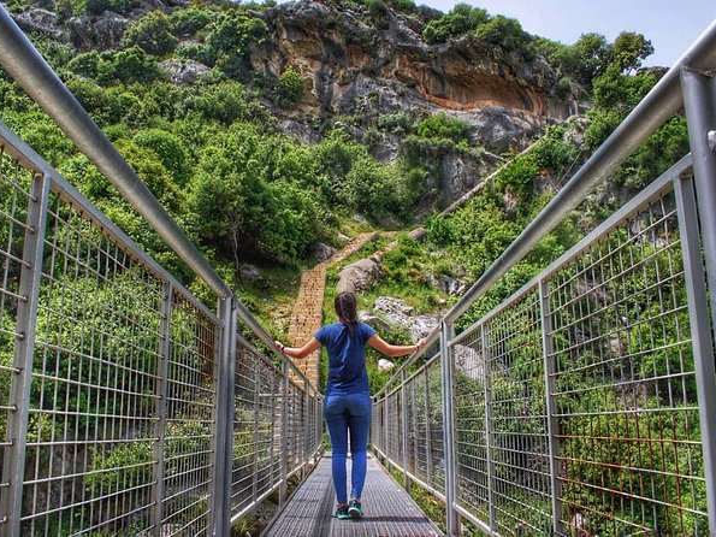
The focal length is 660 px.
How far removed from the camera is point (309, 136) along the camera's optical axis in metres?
39.6

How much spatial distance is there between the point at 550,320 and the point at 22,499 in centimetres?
167

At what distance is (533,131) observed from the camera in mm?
41375

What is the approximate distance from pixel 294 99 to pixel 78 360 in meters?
40.3

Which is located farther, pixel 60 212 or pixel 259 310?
pixel 259 310

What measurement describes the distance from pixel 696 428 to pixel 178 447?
179cm

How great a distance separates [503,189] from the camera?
33489 mm

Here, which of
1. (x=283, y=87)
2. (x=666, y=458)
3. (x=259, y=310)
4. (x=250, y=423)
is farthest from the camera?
(x=283, y=87)

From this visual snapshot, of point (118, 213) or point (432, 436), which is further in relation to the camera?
point (118, 213)

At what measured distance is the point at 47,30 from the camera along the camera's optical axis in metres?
45.4

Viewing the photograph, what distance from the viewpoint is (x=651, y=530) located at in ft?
4.94

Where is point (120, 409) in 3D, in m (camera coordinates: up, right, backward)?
(-0.40, -0.67, -1.88)

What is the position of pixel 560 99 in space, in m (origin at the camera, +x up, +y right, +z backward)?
(11.28, 13.49, -44.06)

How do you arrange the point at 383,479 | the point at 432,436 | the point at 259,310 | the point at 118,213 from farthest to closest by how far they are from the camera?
1. the point at 259,310
2. the point at 118,213
3. the point at 383,479
4. the point at 432,436

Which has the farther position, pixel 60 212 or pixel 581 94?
pixel 581 94

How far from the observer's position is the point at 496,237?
27.8 m

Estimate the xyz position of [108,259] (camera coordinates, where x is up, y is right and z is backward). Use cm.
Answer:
(2, -68, -183)

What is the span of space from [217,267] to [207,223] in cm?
173

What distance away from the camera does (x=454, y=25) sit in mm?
43132

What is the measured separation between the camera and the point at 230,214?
2327cm

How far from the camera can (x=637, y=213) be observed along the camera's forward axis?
1.61 metres

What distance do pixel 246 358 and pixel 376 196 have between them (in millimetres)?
30144

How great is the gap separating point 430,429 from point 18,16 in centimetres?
4885
